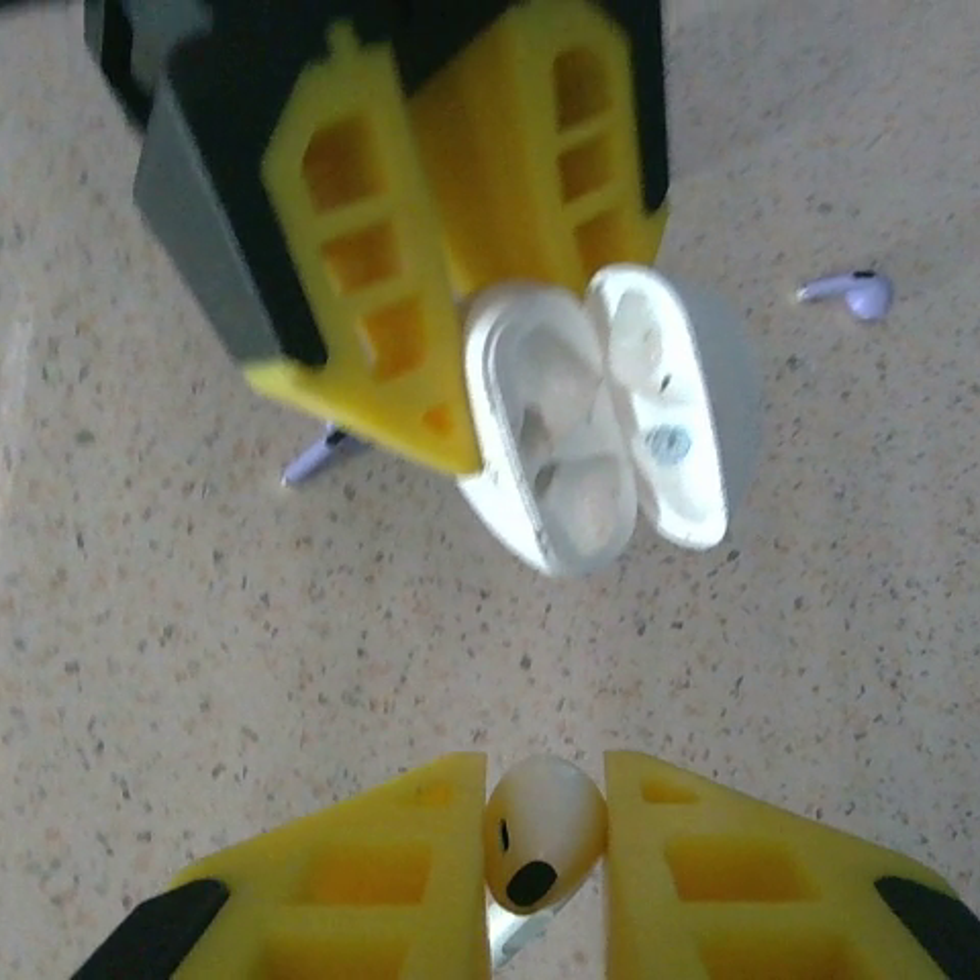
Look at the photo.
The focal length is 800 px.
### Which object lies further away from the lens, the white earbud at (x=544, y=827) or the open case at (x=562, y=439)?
open case

